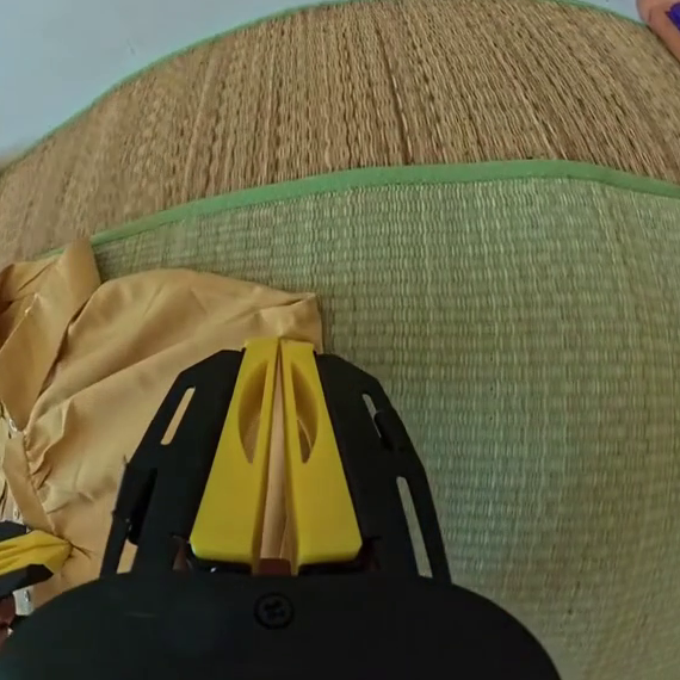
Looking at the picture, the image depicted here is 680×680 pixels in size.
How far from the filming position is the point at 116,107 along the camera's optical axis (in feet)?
0.948

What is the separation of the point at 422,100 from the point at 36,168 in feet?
1.728

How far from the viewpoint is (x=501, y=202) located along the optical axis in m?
0.172

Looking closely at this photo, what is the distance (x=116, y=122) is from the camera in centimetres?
28.1

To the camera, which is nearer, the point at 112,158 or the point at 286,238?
the point at 286,238

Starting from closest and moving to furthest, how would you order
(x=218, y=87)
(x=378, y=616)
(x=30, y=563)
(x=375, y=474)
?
(x=378, y=616) → (x=375, y=474) → (x=30, y=563) → (x=218, y=87)

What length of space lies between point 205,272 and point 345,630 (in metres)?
0.197

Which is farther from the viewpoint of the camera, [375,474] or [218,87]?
[218,87]

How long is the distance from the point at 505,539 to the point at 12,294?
0.492 meters

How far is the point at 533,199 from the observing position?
0.168 m

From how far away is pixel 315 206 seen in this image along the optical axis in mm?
196

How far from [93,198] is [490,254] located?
1.153 feet

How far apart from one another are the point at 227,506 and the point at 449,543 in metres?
0.130

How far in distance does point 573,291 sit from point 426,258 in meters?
0.080

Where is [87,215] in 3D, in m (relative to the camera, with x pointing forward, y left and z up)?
(0.257, 0.244, 0.129)

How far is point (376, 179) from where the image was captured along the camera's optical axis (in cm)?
19.0

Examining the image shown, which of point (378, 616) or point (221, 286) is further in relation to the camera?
point (221, 286)

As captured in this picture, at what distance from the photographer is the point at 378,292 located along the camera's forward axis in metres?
0.177

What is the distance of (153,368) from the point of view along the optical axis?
0.620 ft

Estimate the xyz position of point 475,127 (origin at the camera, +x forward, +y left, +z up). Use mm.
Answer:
(187, -93, 136)

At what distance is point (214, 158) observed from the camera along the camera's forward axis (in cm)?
22.7

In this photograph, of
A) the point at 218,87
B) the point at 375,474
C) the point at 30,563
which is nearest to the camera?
the point at 375,474

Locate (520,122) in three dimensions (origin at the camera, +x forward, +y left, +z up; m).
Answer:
(0.181, -0.125, 0.141)
